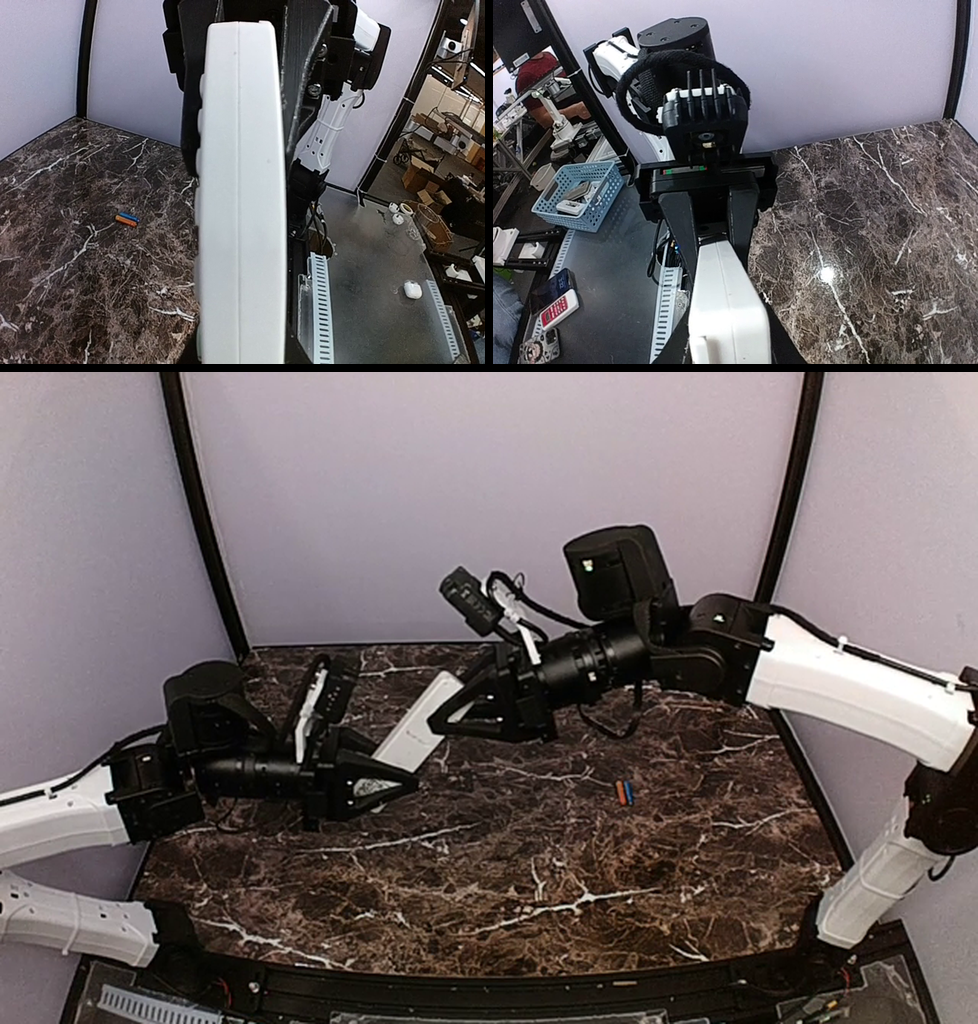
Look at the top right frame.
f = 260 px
Per the wrist feed, pointing the jaws at the remote control at pixel (724, 304) needs a move up.
